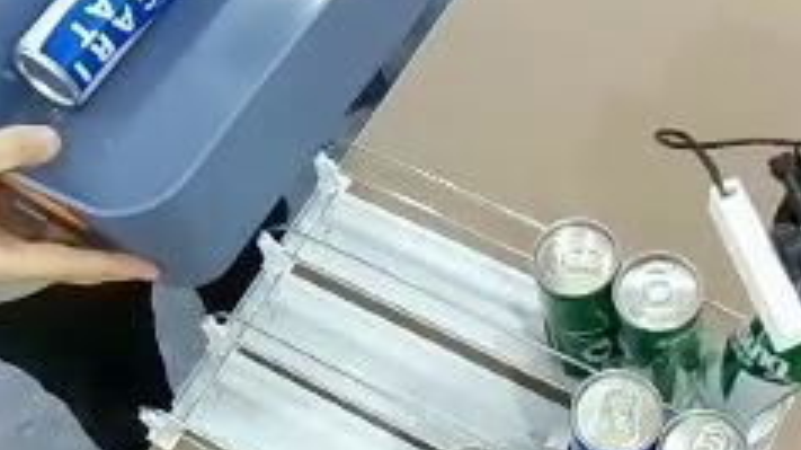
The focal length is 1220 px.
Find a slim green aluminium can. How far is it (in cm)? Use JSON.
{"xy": [660, 289], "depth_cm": 68.2}
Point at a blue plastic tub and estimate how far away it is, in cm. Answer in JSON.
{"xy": [194, 194], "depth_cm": 60.4}
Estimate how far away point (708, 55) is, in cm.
90.2
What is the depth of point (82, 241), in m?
0.648
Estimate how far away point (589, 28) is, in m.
0.927
